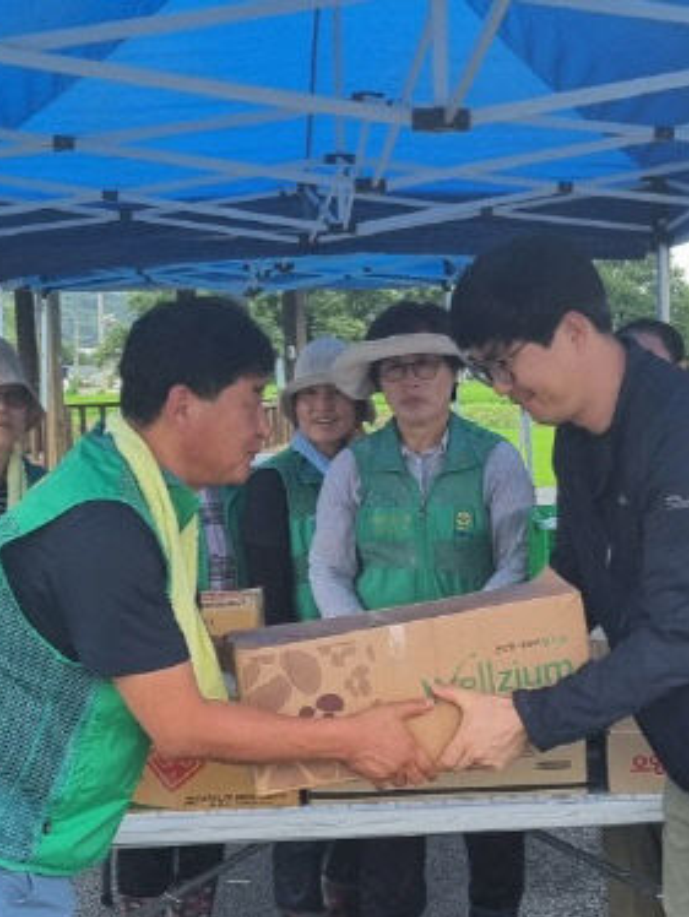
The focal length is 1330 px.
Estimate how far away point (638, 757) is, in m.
2.82
